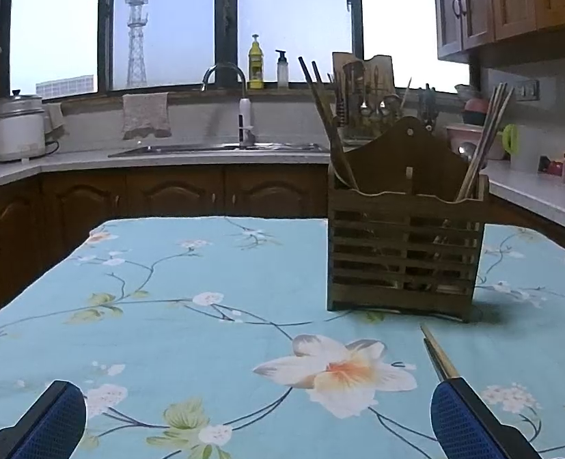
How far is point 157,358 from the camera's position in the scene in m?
0.303

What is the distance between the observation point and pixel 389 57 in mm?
1756

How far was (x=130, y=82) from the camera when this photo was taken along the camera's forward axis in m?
2.013

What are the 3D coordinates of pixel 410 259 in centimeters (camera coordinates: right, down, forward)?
(11.6, 2.6, 37.1)

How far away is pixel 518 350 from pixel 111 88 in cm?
219.9

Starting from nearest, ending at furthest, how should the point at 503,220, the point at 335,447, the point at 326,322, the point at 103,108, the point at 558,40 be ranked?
the point at 335,447 < the point at 326,322 < the point at 503,220 < the point at 558,40 < the point at 103,108

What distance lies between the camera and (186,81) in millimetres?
2021

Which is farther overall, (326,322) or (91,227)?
(91,227)

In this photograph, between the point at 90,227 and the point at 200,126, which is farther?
the point at 200,126

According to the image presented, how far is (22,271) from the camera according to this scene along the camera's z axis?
128.9 centimetres

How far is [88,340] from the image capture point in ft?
1.053

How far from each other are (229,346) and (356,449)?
0.144 meters

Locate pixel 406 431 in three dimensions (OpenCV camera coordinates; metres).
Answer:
(0.078, 0.121, 0.228)

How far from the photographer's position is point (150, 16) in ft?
6.370

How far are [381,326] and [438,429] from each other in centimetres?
26.6

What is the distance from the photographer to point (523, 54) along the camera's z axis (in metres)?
1.399

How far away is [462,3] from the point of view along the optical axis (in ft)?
5.013

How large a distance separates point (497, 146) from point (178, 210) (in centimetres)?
131.8

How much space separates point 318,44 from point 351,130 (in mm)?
578

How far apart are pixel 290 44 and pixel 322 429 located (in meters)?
2.049

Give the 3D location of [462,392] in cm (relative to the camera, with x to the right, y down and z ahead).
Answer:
(4.7, 4.1, 9.6)

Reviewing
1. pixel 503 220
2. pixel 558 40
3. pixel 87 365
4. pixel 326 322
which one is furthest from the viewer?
pixel 558 40

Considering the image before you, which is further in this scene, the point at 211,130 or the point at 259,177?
the point at 211,130
